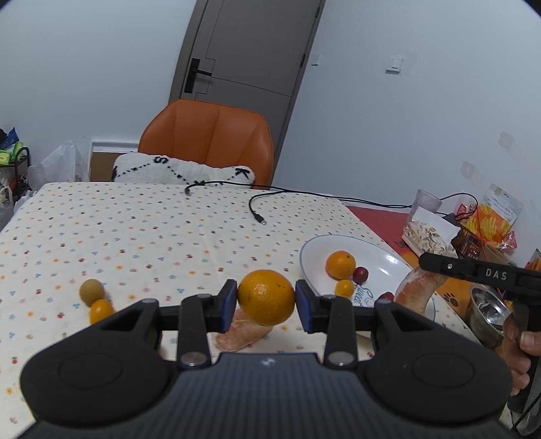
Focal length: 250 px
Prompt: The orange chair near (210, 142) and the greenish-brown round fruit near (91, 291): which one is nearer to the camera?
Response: The greenish-brown round fruit is the nearer one.

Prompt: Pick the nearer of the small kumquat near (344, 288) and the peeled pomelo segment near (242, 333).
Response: the peeled pomelo segment

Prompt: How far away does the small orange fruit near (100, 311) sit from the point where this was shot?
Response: Estimated at 7.0 inches.

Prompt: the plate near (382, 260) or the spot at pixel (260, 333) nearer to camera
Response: The spot at pixel (260, 333) is nearer the lens.

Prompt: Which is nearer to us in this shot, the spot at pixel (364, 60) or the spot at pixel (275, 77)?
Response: The spot at pixel (364, 60) is in front.

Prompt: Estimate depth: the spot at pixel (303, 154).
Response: The spot at pixel (303, 154) sits about 64.9 inches away.

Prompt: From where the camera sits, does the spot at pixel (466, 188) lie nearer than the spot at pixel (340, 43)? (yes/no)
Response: yes

